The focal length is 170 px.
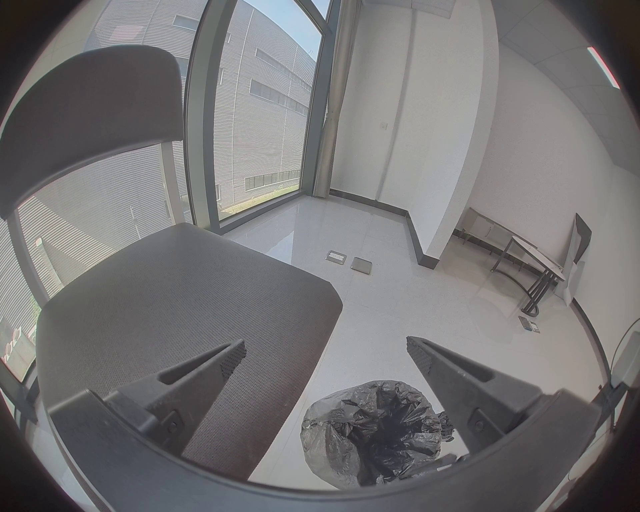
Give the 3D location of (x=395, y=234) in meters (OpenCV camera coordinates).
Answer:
(0.718, -0.210, 1.556)

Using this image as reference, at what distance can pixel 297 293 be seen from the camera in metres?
0.192

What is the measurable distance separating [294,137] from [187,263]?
6.134 feet

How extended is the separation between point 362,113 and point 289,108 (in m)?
0.964

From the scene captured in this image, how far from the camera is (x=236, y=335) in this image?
0.451 ft

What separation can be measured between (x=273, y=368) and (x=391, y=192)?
2384mm

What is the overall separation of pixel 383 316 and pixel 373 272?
0.326 meters

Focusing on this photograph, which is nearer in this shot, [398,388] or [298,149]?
[398,388]

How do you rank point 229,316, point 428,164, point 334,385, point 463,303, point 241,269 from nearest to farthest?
1. point 229,316
2. point 241,269
3. point 334,385
4. point 463,303
5. point 428,164

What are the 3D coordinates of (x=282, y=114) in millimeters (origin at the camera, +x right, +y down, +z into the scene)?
(-340, -1289, 1257)

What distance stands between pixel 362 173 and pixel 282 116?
122.4 centimetres

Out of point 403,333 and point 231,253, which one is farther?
point 403,333

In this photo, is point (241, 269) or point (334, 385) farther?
point (334, 385)

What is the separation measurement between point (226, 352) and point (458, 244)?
238.9 cm

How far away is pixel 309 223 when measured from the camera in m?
1.424

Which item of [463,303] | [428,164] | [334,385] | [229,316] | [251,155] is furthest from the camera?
[428,164]

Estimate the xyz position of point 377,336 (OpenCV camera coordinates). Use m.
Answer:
(0.235, 0.328, 0.648)

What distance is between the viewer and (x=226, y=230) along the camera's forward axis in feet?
3.533

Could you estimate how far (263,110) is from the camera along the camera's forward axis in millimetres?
1046

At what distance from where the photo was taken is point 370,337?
0.640 meters

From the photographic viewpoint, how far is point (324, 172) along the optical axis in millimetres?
1939

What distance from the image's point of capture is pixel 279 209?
1.575 m

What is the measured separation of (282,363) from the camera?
0.127 m
